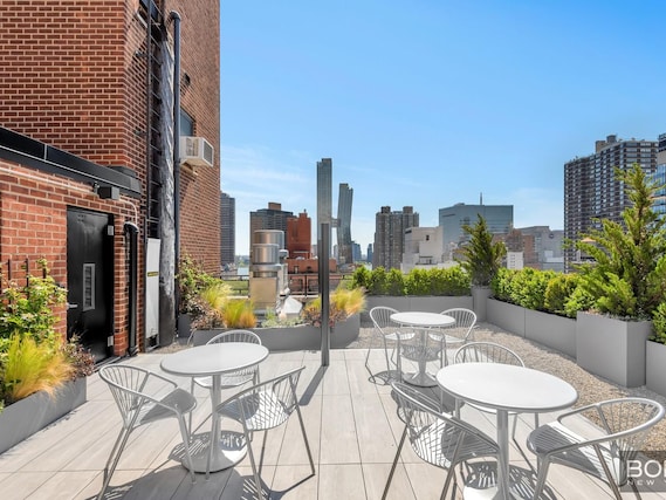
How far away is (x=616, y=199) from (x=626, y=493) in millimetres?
53375

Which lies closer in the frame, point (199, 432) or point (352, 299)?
point (199, 432)

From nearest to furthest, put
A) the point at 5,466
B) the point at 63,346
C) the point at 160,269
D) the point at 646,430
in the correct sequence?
the point at 646,430
the point at 5,466
the point at 63,346
the point at 160,269

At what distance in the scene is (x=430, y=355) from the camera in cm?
378

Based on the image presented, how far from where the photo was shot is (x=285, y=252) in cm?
854

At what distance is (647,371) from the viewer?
12.0 ft

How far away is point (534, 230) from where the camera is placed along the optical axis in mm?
64202

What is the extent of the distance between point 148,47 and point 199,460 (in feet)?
18.9

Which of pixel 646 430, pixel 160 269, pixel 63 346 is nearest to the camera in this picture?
pixel 646 430

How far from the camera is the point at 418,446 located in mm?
1739

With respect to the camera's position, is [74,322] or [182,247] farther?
[182,247]

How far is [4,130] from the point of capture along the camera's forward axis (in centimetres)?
268

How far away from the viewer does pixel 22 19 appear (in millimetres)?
4357

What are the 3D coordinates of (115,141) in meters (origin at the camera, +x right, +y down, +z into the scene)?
(-3.01, -1.50, 4.53)

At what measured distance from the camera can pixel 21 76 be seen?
439cm

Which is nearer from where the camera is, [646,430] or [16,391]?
[646,430]

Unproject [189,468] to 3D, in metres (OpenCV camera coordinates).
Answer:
(-0.93, 1.41, 2.11)

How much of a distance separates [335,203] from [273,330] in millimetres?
2325

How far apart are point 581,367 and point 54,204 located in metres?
6.76

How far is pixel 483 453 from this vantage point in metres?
1.62

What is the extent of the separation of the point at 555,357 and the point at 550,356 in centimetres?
7

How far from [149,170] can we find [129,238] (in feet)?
3.87

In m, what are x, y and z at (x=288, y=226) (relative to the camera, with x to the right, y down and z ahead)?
(-2.13, -1.11, 15.58)
